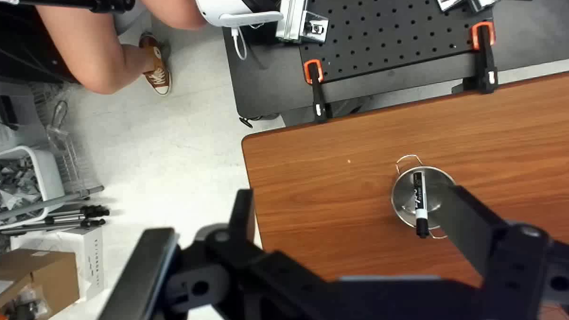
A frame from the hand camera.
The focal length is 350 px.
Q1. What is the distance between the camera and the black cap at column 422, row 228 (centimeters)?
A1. The black cap at column 422, row 228 appears at a camera distance of 52.9 centimeters.

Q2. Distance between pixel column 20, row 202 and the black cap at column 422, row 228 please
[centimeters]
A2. The actual distance between pixel column 20, row 202 and the black cap at column 422, row 228 is close to 182.2 centimeters.

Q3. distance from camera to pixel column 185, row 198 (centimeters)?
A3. Relative to the camera, pixel column 185, row 198 sits at a depth of 159.4 centimeters.

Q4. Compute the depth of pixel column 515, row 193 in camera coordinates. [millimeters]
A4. From the viewpoint of this photo, pixel column 515, row 193 is 546 millimeters away.

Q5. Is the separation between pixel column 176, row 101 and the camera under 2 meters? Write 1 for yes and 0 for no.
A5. 1

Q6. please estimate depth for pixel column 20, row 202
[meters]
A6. From the lens, pixel column 20, row 202 is about 1.638 meters away.

